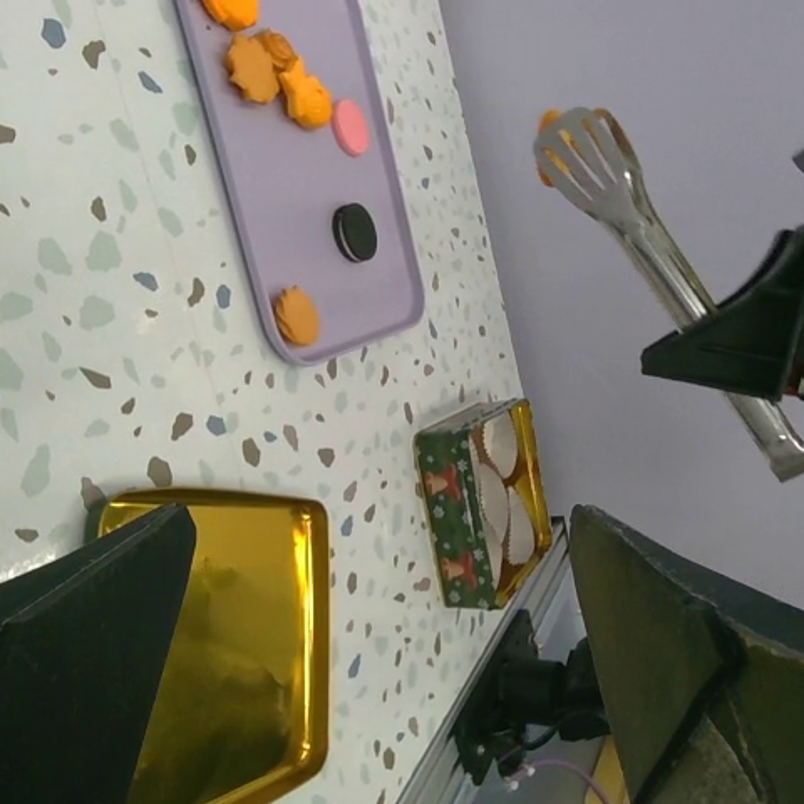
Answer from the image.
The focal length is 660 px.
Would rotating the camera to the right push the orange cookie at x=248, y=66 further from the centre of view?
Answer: yes
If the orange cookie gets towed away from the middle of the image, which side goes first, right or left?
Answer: left
